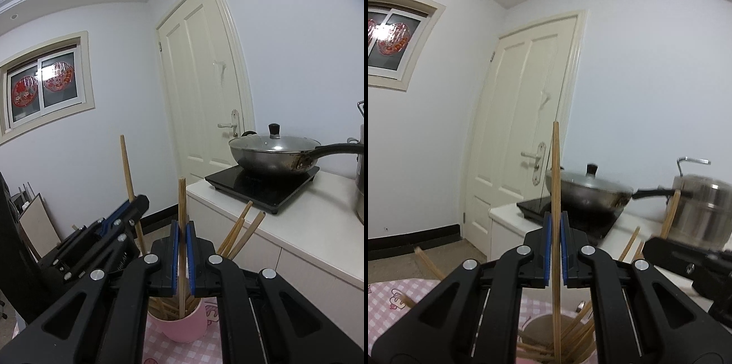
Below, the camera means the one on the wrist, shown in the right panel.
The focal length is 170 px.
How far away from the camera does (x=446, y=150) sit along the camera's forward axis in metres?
1.290

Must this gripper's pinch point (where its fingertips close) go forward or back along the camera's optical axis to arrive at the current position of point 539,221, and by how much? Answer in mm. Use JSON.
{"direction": "forward", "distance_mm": 356}

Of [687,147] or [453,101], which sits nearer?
[687,147]

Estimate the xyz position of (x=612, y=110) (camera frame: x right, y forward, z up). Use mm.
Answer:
(310, 765, 351)

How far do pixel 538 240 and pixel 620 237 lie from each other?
18.83 inches

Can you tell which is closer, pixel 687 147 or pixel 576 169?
pixel 687 147

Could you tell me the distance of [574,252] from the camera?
0.080 metres

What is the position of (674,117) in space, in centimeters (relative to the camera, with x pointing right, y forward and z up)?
(57.5, 60.8, 29.4)

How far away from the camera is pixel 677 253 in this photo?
0.071 m

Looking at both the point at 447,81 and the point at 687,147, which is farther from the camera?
the point at 447,81

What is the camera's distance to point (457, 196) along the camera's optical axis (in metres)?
1.485

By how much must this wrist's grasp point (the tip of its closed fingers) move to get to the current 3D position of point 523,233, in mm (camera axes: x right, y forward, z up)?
(-74, 313, -110)

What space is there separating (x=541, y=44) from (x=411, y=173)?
1.406 meters

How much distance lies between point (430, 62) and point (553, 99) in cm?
108.8

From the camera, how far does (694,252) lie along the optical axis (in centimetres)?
6.4

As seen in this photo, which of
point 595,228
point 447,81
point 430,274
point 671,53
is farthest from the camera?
point 447,81

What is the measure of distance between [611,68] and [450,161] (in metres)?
1.422

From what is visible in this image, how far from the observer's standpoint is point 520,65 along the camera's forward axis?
106.7cm

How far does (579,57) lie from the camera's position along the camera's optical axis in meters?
0.827

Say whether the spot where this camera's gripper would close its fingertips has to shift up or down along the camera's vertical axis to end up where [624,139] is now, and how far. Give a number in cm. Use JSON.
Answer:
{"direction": "up", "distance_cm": 22.3}

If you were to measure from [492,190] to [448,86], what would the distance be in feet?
3.191

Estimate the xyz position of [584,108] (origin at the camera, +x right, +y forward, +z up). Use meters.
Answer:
(0.181, 0.841, 0.388)

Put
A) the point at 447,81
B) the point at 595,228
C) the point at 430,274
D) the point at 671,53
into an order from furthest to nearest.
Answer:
the point at 447,81, the point at 430,274, the point at 671,53, the point at 595,228

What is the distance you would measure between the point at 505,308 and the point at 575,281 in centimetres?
3.4

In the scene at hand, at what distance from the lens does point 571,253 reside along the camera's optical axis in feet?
0.259

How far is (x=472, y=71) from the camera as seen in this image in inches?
48.29

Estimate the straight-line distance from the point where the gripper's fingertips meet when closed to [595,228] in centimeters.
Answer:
34.3
